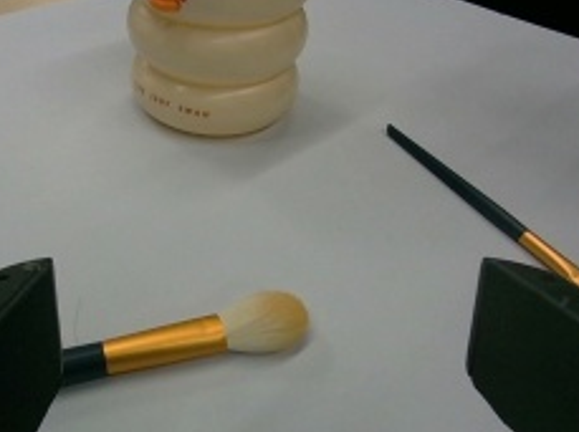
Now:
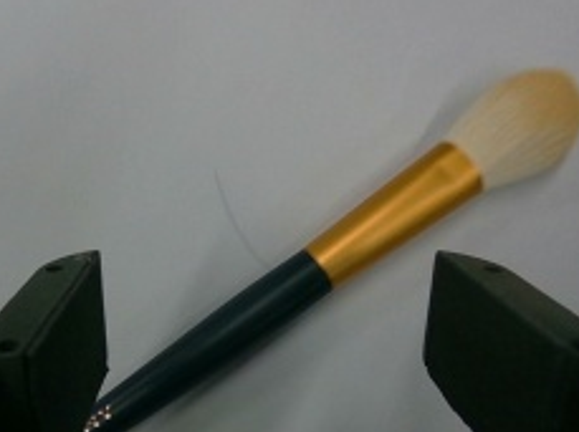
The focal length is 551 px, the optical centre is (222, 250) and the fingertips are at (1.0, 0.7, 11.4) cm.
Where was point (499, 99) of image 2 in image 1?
[251, 298]
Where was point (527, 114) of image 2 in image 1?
[261, 307]
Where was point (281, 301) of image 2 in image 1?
[71, 367]
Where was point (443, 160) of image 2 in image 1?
[206, 321]
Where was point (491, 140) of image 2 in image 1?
[237, 317]
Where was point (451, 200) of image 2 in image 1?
[202, 346]
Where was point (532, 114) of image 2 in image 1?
[264, 308]
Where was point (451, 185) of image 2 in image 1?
[206, 337]
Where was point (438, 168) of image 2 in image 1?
[201, 323]
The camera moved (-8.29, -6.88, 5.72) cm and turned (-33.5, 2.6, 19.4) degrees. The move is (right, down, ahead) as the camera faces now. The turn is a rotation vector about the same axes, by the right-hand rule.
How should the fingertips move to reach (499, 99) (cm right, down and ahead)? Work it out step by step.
Same point in image 1: (251, 298)
Lens distortion: small
With the camera's turn undone = (251, 298) rotated by (33.5, -2.6, -19.4) degrees = (184, -52)
Shift in x = 184 - 499 = -315 px
Pixels from centre = 184 - 222 = -38 px
Depth = (focal length × move right - pixels from centre × move ahead) / shift = (551 × (-8.29) - (-38) × 5.72) / (-315) = (-4567.79 - (-217.36)) / (-315) = -4350.43 / (-315) = 13.8 cm
Right of the camera = (x - centre x) × depth / focal length = (499 - 222) × 13.8 / 551 = 6.9 cm
Down from the camera = (y - centre y) × depth / focal length = (99 - 250) × 13.8 / 551 = -3.8 cm
From the fingertips = (right, down, depth) - fingertips = (6.9, -3.8, 13.8) - (1.0, 0.7, 11.4) = (5.9, -4.5, 2.4) cm
Between the fingers? no
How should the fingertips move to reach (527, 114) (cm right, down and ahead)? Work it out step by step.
Same point in image 1: (261, 307)
Lens distortion: small
With the camera's turn undone = (261, 307) rotated by (33.5, -2.6, -19.4) degrees = (198, -46)
Shift in x = 198 - 527 = -329 px
Pixels from centre = 198 - 222 = -24 px
Depth = (focal length × move right - pixels from centre × move ahead) / shift = (551 × (-8.29) - (-24) × 5.72) / (-329) = (-4567.79 - (-137.28)) / (-329) = -4430.51 / (-329) = 13.5 cm
Right of the camera = (x - centre x) × depth / focal length = (527 - 222) × 13.5 / 551 = 7.5 cm
Down from the camera = (y - centre y) × depth / focal length = (114 - 250) × 13.5 / 551 = -3.3 cm
From the fingertips = (right, down, depth) - fingertips = (7.5, -3.3, 13.5) - (1.0, 0.7, 11.4) = (6.5, -4.0, 2.1) cm
Between the fingers? no
